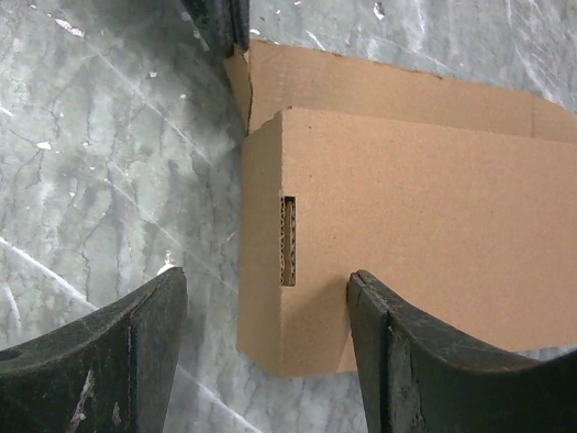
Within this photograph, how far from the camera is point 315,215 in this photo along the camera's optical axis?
146 mm

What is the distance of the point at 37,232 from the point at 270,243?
9.0 cm

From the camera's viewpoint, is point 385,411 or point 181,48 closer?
point 385,411

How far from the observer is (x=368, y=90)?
213 millimetres

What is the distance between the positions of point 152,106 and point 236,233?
65 millimetres

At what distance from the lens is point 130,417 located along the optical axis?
9.6cm

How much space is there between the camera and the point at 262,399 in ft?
0.62

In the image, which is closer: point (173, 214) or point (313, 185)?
point (313, 185)

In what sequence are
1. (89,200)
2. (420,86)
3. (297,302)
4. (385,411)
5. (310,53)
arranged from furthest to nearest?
(420,86), (310,53), (89,200), (297,302), (385,411)

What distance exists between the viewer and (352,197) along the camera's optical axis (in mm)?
151

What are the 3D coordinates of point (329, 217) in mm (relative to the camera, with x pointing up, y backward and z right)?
(0, -148, 14)

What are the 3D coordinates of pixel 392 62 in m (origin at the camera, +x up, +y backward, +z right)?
(0.081, -0.229, 0.055)

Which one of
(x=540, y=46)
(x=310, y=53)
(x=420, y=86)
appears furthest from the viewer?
(x=540, y=46)

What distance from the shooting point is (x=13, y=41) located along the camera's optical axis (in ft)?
0.54

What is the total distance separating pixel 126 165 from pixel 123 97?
0.03 m

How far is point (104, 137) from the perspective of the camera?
173 mm

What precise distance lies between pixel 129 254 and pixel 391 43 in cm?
17.0

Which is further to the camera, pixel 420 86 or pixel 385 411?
pixel 420 86

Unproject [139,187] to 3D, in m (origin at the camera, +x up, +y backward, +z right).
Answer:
(0.012, -0.177, -0.061)

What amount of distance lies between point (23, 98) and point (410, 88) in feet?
0.57

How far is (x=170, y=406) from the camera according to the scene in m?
0.18

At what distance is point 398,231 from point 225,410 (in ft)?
0.35

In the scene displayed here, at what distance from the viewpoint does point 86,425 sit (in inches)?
2.94
